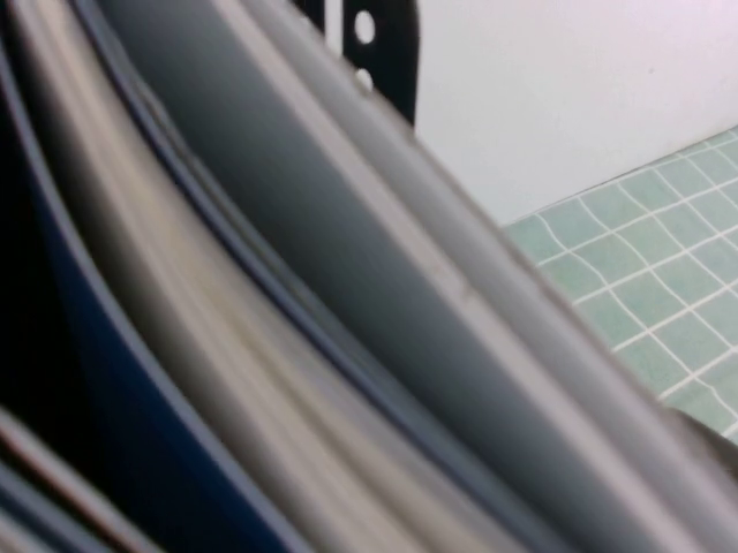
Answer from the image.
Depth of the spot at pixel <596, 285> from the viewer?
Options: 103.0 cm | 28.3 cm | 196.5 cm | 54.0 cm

54.0 cm

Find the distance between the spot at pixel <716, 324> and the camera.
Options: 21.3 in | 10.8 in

21.3 in

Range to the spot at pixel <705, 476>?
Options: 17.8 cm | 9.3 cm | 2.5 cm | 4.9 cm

9.3 cm

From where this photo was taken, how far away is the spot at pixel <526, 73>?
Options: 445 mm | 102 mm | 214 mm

445 mm

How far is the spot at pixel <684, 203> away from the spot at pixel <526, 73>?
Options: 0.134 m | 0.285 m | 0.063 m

0.285 m

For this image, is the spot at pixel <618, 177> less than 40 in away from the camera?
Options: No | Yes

Yes

